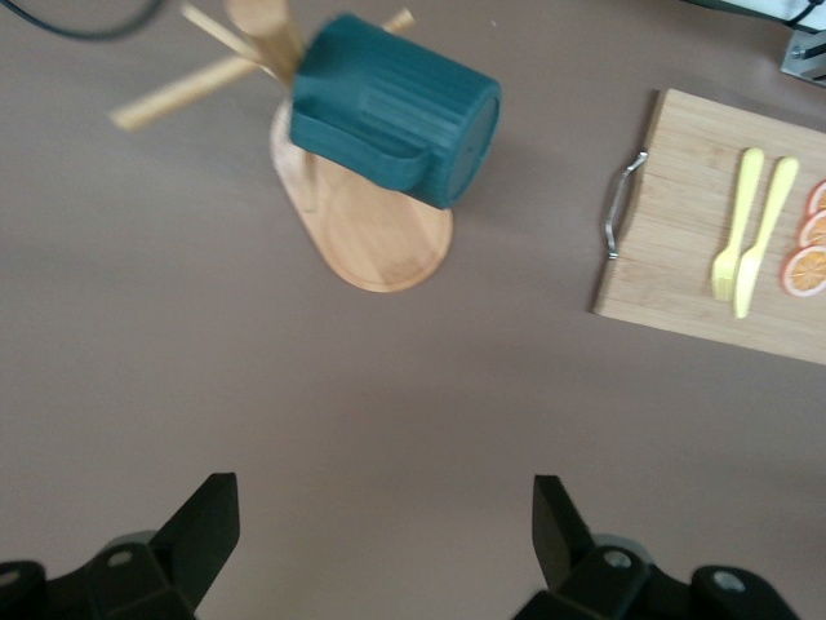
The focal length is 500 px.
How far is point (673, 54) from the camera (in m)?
0.507
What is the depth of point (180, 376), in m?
0.529
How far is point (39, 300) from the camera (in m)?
0.499
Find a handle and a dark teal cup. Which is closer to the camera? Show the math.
Handle: pixel (784, 177), depth ~ 52.2 cm
Dark teal cup: pixel (389, 109), depth ~ 25.0 cm
Comparison: 25.0 < 52.2
Closer: dark teal cup
